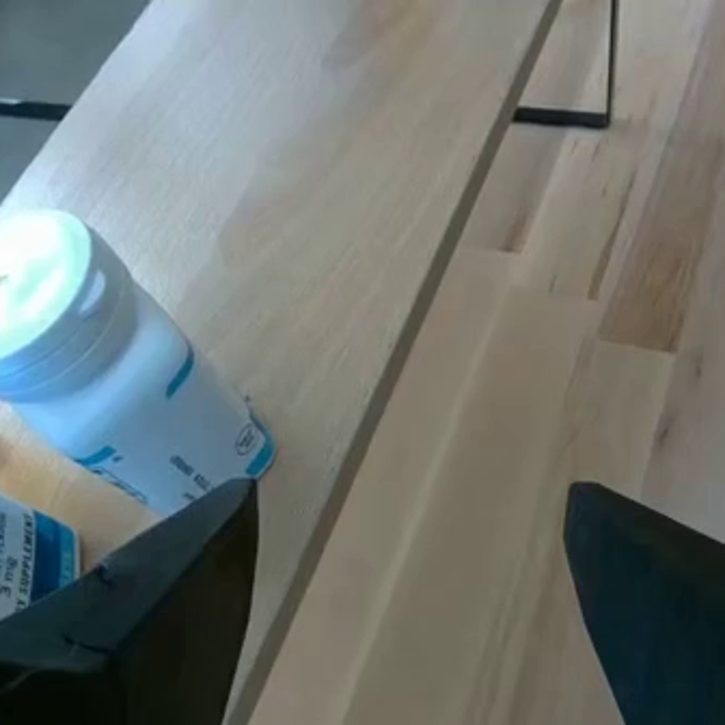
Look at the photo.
In gripper coordinates, the offset from the fingertips to the small white bottle at (44, 324) is 0.07 m to the left, 0.02 m up and 0.03 m forward.
The axial distance from the jaws to the blue-banded label at (1, 553) is 0.05 m.
In the tool frame, the up-or-down offset from the tool line to the blue-banded label at (1, 553) is 0.04 m down.
Measured sideways from the fingers, the position of the blue-banded label at (1, 553) is 0.10 m to the left.
